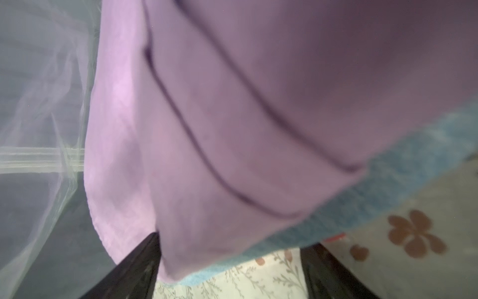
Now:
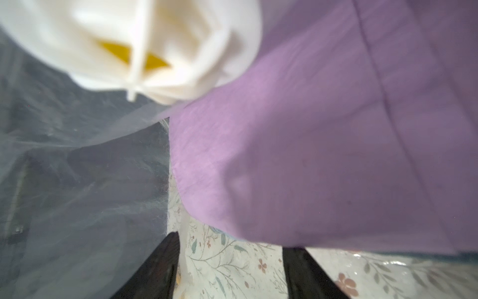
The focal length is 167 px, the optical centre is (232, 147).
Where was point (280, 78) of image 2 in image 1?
moved
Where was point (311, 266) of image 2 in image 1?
on the gripper
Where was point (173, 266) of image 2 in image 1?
on the gripper
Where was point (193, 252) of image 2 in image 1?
out of view
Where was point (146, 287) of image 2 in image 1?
on the gripper
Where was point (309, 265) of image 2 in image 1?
on the gripper
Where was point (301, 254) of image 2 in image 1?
on the gripper
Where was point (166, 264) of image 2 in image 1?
on the gripper
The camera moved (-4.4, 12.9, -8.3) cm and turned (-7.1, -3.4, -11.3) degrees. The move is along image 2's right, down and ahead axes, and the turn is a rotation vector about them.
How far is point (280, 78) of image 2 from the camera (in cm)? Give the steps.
In image 1: it moved, so can't triangulate
Depth ≈ 8.5 cm
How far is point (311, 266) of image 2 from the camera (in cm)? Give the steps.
In image 1: it moves with the camera, so can't triangulate
Depth ≈ 6.7 cm
